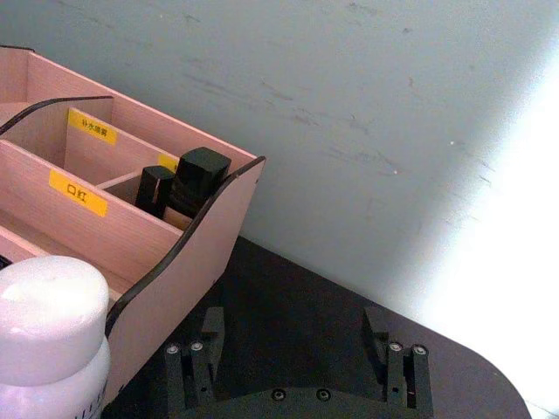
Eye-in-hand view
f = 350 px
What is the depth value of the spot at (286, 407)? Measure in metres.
0.100 metres.
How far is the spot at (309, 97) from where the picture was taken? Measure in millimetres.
377 millimetres.
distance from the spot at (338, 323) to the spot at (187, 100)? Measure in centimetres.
31.3 centimetres.
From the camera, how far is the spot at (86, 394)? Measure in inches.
4.7 inches.
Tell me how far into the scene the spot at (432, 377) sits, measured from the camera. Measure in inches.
13.6 inches.
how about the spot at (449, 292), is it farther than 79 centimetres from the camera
No.
